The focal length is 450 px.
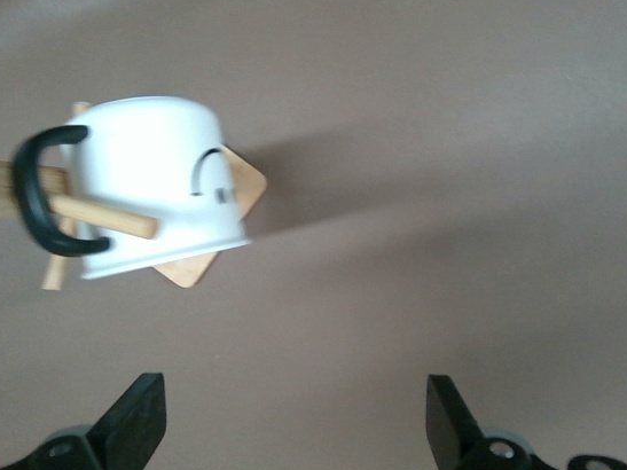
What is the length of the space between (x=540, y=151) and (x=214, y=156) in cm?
42.6

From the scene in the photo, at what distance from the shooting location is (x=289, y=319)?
20.96 inches

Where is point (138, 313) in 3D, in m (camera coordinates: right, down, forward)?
(-0.207, 0.093, 0.529)

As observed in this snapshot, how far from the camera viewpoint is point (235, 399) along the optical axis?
1.767 ft

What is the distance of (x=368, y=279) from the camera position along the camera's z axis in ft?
1.74

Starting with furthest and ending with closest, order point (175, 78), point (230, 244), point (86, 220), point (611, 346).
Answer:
point (611, 346) → point (175, 78) → point (230, 244) → point (86, 220)

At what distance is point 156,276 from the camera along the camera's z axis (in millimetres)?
526

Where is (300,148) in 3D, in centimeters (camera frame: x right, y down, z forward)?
(-1.5, -10.1, 51.7)

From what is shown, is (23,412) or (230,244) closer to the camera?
(230,244)

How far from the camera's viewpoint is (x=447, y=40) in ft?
1.68

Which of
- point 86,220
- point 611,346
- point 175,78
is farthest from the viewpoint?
point 611,346

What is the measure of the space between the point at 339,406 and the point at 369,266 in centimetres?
17.5

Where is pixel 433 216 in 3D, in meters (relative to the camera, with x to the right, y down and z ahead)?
(0.143, -0.023, 0.526)

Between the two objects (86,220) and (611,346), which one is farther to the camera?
(611,346)

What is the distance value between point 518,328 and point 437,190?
19.8 centimetres

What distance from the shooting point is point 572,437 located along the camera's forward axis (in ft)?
1.80

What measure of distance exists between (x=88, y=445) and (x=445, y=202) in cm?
47.5

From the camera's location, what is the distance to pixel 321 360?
0.54m

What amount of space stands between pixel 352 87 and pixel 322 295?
24.6 cm

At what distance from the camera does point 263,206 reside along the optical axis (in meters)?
0.52

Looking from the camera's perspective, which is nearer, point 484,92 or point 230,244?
point 230,244

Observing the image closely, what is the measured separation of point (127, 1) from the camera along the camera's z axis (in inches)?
19.69

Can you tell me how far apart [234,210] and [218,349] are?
31.1 centimetres
